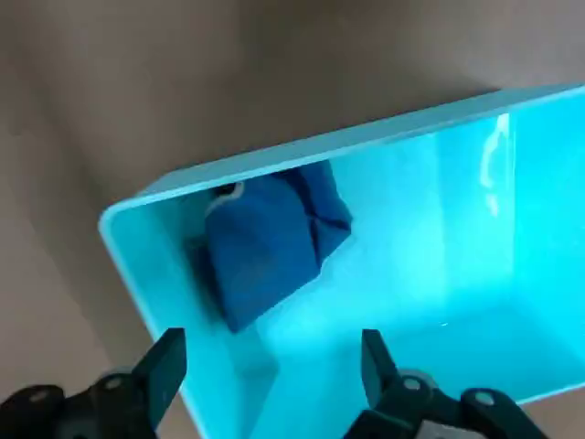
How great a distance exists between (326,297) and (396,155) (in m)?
0.146

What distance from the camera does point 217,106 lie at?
270mm

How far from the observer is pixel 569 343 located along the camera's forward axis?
0.303 meters

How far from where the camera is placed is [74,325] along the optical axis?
31.9 cm

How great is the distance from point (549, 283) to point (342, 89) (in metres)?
0.247

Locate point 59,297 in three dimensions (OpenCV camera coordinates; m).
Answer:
(-0.205, 0.064, 0.308)

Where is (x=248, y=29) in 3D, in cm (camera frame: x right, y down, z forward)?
(-3.3, -14.0, 25.4)

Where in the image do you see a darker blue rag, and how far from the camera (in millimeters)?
(271, 237), 273 millimeters

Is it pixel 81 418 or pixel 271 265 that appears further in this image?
pixel 271 265

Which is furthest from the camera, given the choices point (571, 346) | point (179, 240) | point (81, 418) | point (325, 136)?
point (571, 346)

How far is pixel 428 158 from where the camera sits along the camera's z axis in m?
0.305

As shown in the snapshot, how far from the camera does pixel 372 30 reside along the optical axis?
0.870 feet

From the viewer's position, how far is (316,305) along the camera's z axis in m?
0.343

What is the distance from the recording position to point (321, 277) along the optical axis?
33.3cm

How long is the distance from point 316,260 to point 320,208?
4.6cm

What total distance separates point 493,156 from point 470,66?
0.081 meters

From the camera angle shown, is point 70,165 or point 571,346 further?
point 571,346

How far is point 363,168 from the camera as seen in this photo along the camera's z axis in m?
0.301
